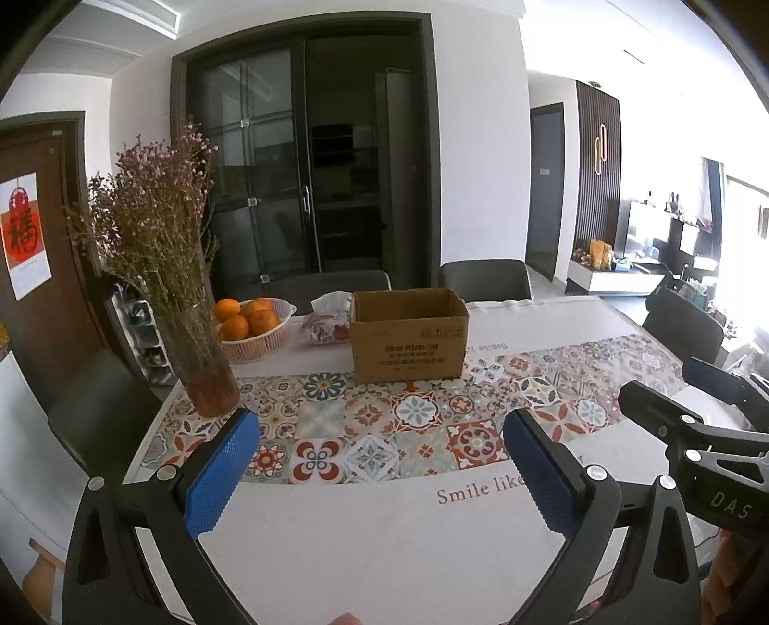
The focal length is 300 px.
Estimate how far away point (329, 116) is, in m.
1.500
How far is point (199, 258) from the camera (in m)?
0.450
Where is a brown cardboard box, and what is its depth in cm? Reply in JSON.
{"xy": [404, 335], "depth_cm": 57.5}
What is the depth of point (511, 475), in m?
0.407
